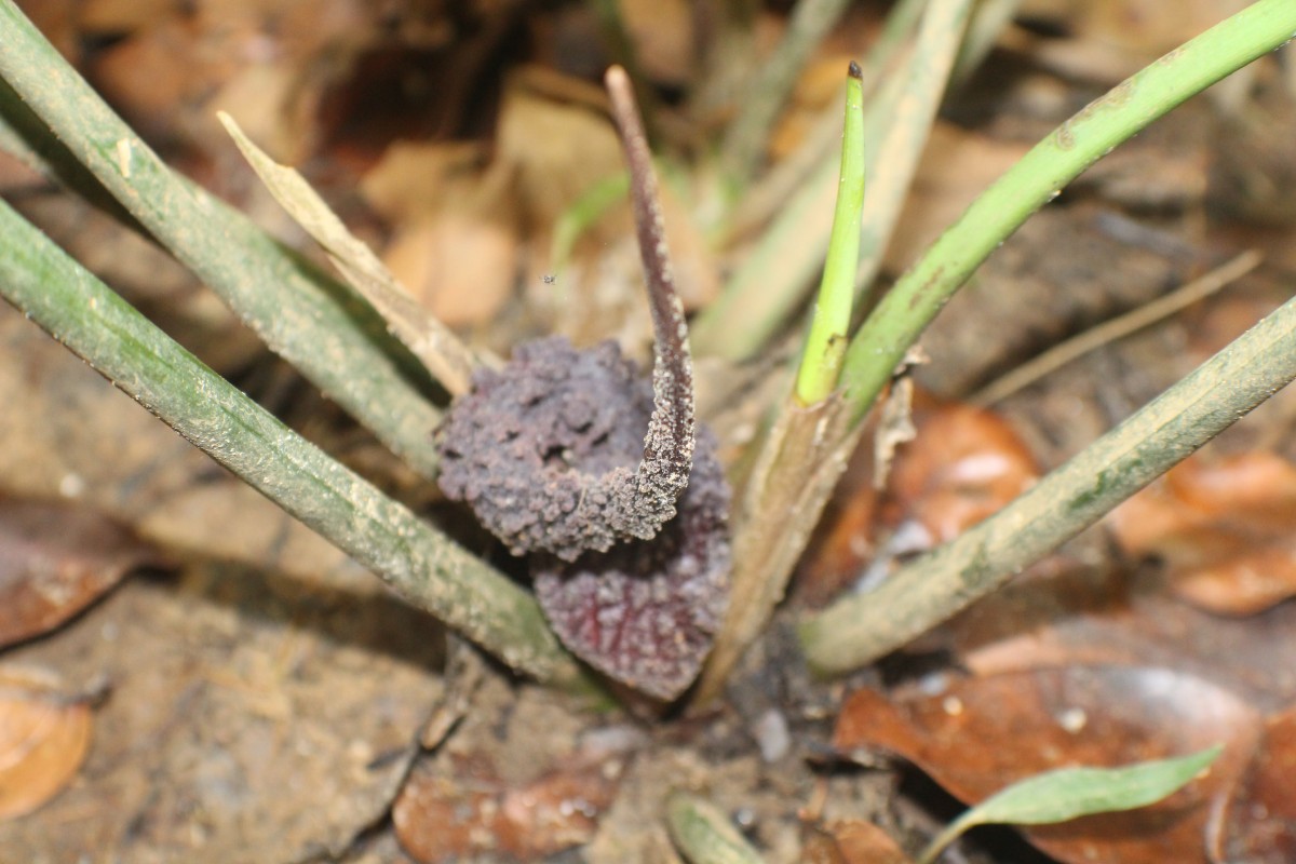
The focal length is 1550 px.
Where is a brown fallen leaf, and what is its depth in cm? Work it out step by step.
Location: (919, 493)
Edge pixels: (797, 580), (1012, 430)
Size in pixels = sqrt((1012 - 797)**2 + (580 - 430)**2) = 262 px
True size ~ 4.4 cm
Distance = focal length * true size / size in pixels = 1550 * 4.4 / 262 = 26.0 cm
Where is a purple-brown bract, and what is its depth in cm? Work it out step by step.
Location: (607, 475)
Edge pixels: (607, 77), (628, 683)
Size in pixels = sqrt((628 - 607)**2 + (683 - 77)**2) = 606 px
True size ~ 7.7 cm
Distance = focal length * true size / size in pixels = 1550 * 7.7 / 606 = 19.7 cm
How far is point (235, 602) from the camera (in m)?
0.26
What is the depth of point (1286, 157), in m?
0.34
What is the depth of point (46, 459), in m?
0.28
